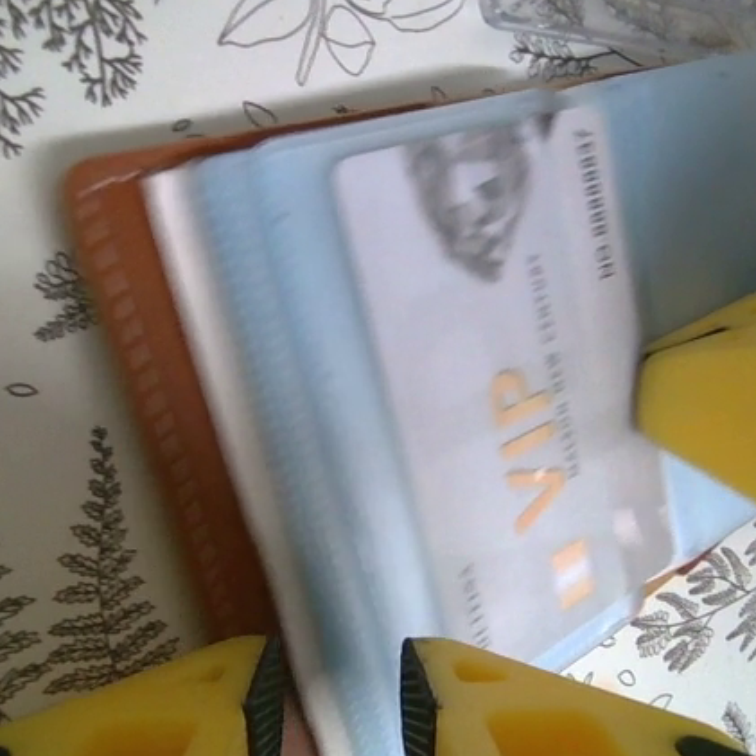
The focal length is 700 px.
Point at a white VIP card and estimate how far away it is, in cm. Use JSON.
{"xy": [485, 239], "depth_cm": 10.5}
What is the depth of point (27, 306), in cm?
8.2
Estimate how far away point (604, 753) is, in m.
0.07
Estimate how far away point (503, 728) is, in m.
0.07
